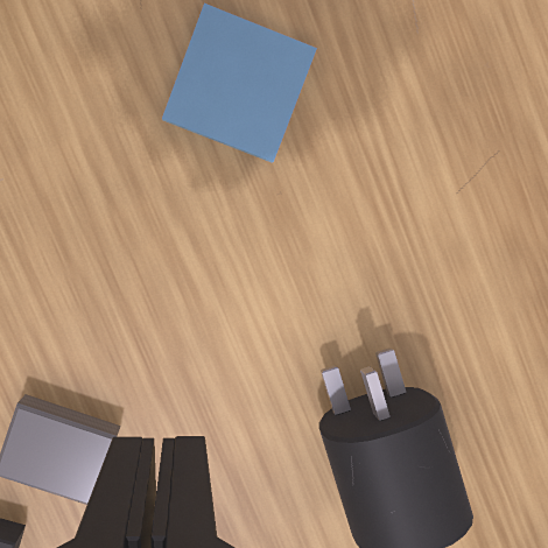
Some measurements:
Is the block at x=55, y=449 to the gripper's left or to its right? I'd say left.
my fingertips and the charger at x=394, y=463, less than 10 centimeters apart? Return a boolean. false
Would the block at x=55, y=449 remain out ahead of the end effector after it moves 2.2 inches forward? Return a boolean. true
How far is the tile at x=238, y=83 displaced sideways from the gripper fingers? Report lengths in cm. 2.1 centimeters to the right, roughly.
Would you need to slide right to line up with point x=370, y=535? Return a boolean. true
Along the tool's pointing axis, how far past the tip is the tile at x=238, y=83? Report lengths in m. 0.147 meters in the pointing direction.
